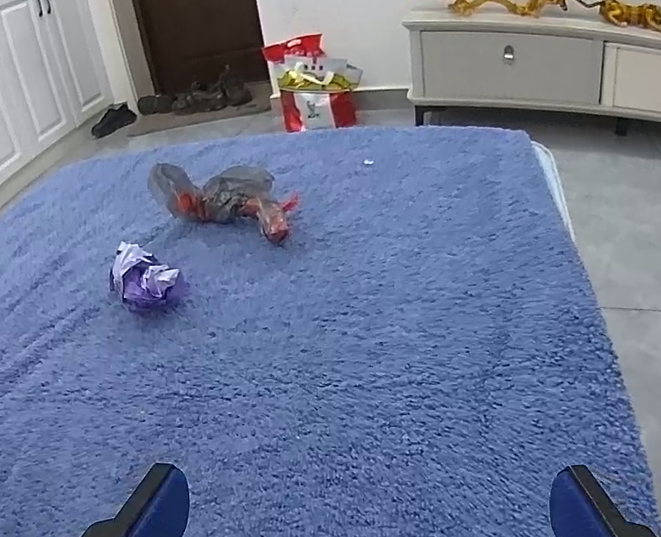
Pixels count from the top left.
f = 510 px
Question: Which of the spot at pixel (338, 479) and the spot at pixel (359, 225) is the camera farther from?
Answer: The spot at pixel (359, 225)

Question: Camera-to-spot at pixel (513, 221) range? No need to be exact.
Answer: Around 314 mm

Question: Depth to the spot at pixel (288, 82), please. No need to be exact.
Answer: Around 1764 mm

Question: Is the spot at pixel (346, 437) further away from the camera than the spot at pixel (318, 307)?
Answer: No

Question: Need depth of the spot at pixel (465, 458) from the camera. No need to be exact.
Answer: Around 186 mm

